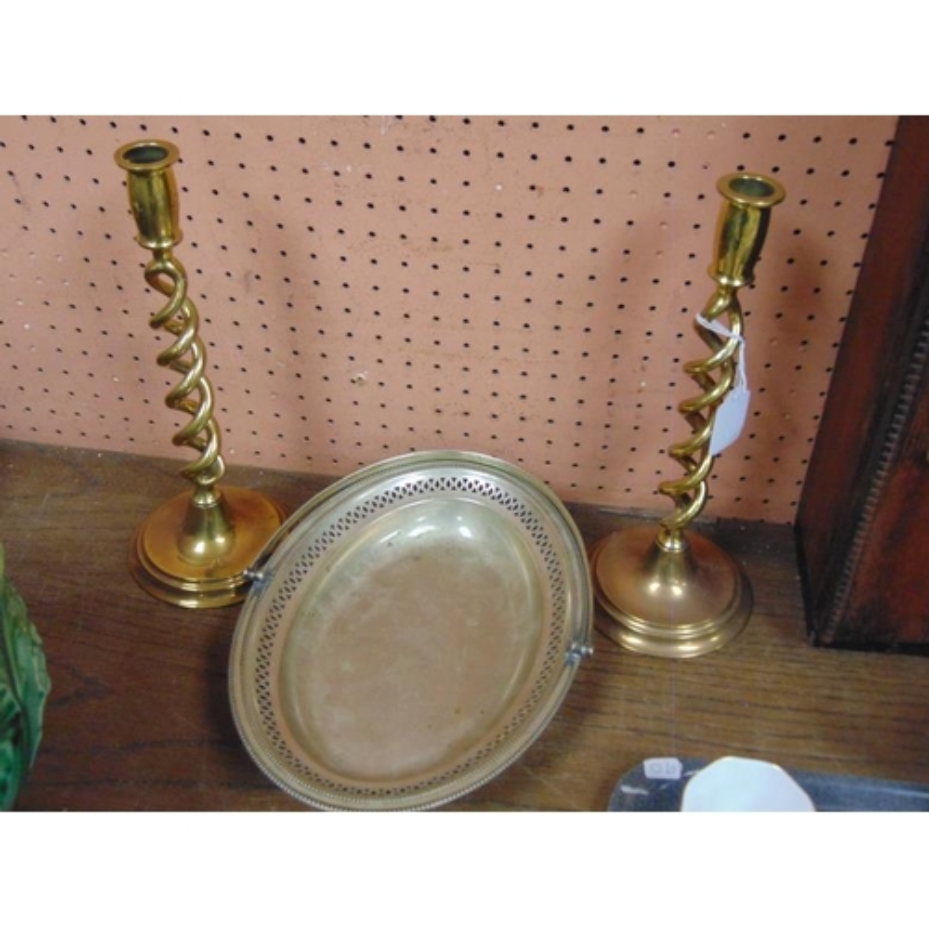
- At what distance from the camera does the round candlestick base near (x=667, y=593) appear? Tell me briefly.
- 941 millimeters, roughly.
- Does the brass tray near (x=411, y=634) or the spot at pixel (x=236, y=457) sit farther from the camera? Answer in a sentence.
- The spot at pixel (x=236, y=457) is the more distant one.
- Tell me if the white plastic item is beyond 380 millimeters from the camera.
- Yes.
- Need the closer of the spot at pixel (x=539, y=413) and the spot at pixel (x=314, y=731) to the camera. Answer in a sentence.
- The spot at pixel (x=314, y=731) sits closer.
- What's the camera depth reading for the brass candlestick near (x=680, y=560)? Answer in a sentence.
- I'd say 943 millimeters.
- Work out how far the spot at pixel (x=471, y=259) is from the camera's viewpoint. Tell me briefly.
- Roughly 922 millimeters from the viewpoint.
